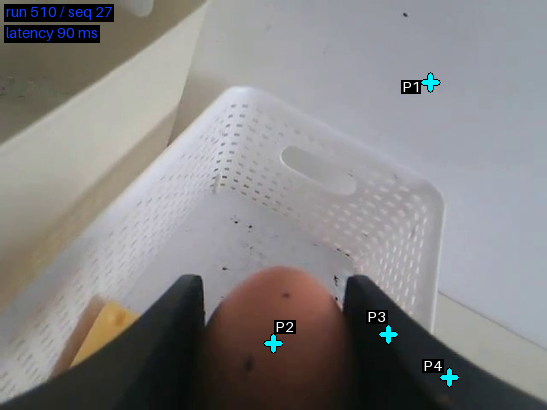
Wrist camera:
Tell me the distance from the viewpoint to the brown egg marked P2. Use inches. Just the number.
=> 3.6
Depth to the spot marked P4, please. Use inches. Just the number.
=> 2.7
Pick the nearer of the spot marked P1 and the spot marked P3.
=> spot marked P3
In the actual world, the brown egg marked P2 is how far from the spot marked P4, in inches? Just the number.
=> 1.4
